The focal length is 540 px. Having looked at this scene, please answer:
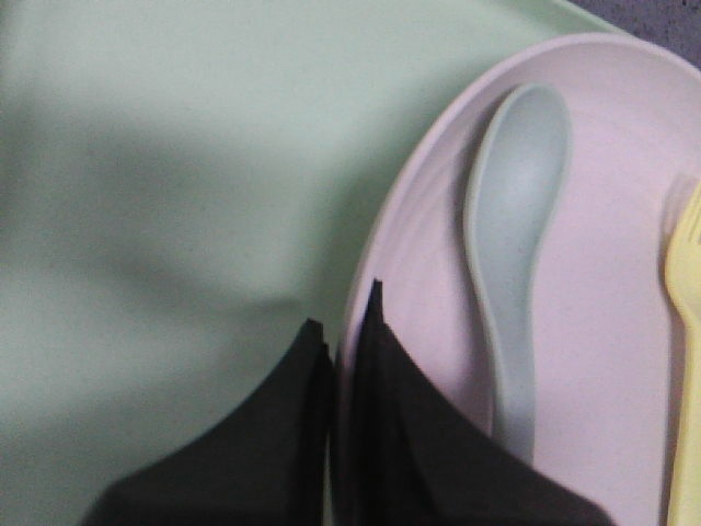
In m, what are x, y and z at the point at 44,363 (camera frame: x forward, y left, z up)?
(0.115, 0.065, -0.026)

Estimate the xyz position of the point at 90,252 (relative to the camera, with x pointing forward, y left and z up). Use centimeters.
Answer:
(12.2, 5.9, -0.3)

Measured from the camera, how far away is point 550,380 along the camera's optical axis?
0.580ft

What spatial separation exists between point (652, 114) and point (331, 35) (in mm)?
117

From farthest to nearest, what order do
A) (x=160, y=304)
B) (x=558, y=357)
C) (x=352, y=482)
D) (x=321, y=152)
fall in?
(x=558, y=357), (x=321, y=152), (x=160, y=304), (x=352, y=482)

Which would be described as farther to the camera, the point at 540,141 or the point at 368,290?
the point at 540,141

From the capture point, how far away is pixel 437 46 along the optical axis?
0.17m

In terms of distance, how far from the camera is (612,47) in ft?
0.53

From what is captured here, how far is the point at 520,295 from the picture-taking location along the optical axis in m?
0.17

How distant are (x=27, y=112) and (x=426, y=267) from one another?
105 millimetres

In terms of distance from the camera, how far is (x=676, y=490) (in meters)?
0.19

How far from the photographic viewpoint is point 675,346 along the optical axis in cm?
20.5

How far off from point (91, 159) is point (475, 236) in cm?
10.3

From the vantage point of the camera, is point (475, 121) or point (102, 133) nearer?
point (102, 133)

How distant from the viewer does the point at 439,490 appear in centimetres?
6.1

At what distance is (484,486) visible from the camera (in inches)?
2.47

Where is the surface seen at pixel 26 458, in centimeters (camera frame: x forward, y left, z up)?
(11.1, 6.7, -4.5)

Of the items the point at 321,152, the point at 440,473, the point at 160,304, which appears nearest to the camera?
the point at 440,473

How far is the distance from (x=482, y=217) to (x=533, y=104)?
0.04 metres

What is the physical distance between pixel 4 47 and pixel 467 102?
0.353 feet

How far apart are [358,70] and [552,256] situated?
0.09 metres

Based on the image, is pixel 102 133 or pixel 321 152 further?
pixel 321 152

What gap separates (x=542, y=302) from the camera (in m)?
0.18
